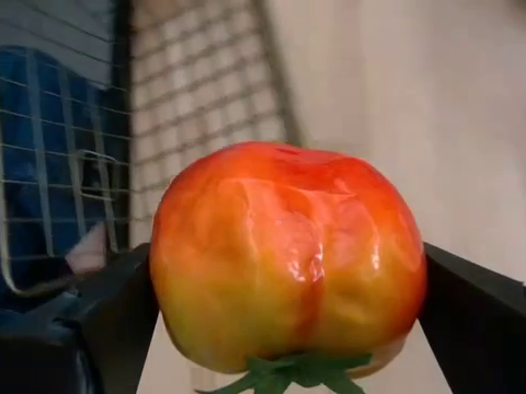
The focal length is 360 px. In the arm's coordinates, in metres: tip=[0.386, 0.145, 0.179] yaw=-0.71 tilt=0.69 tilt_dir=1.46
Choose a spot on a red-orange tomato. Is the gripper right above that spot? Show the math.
Red-orange tomato: pixel (288, 257)
Going straight down, the gripper lands at: (291, 257)
Offset right in the image ≈ 0.012 m
Offset up in the image ≈ -0.002 m
Image right, in the arm's axes = (cos(yaw), sin(yaw)) = (cos(-0.71), sin(-0.71)) = (0.758, -0.652)
Image up, in the arm's axes = (-sin(yaw), cos(yaw)) = (0.652, 0.758)
Move = offset right * image right + offset up * image up = 0.012 * (0.758, -0.652) + (-0.002) * (0.652, 0.758) = (0.008, -0.009) m
New position = tip + move = (0.386, 0.145) + (0.008, -0.009) = (0.394, 0.136) m
Length of the move = sqrt(0.008^2 + (-0.009)^2) = 0.012 m
Lined up (within 0.02 m)? 0.012 < 0.02, so yes
